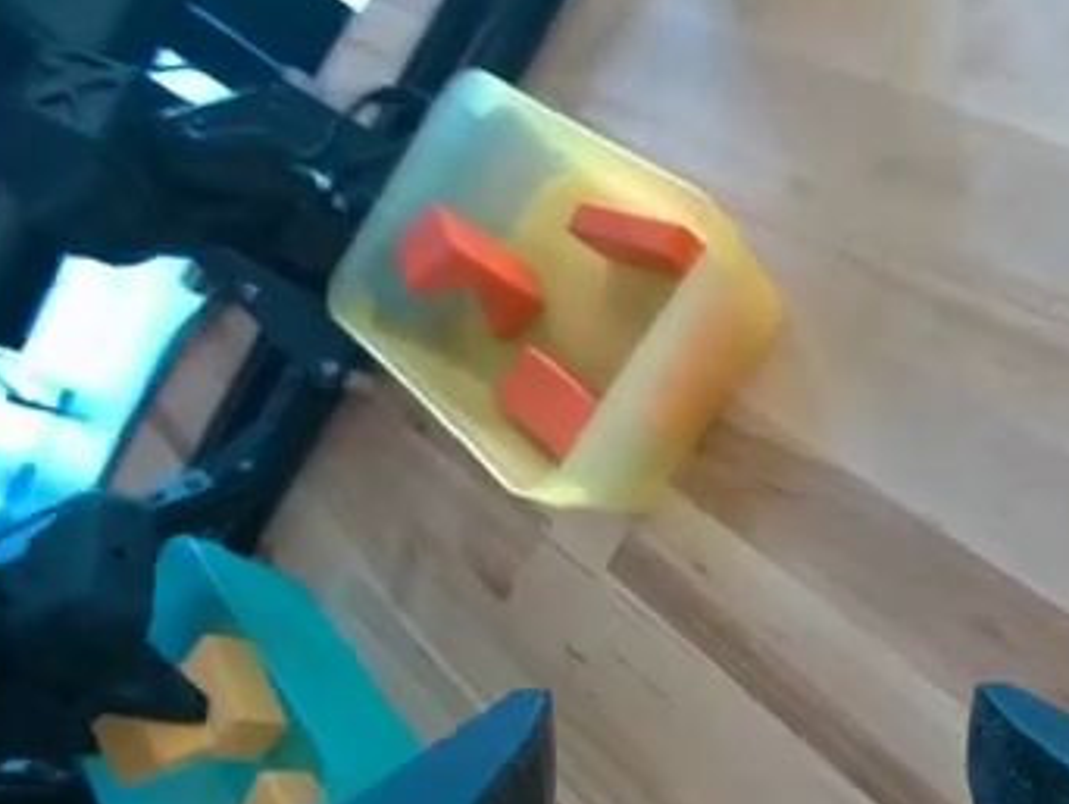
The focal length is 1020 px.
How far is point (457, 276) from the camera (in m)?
0.444
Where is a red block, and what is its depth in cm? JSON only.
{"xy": [645, 242], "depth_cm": 41.1}
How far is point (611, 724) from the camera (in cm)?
40.8
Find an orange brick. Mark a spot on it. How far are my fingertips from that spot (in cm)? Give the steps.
Where the fingertips would meet: at (772, 726), depth ~ 10.9 cm
Orange brick: at (451, 254), depth ~ 43.4 cm
Forward = object depth - fingertip depth = 43.4 - 10.9 = 32.5 cm
Right of the fingertips ~ -10.6 cm
Down from the fingertips ~ -14.6 cm
Total distance = sqrt(forward**2 + right**2 + down**2) = sqrt(32.5**2 + (-10.6)**2 + (-14.6)**2) = 37.2 cm
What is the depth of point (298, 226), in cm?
48.7
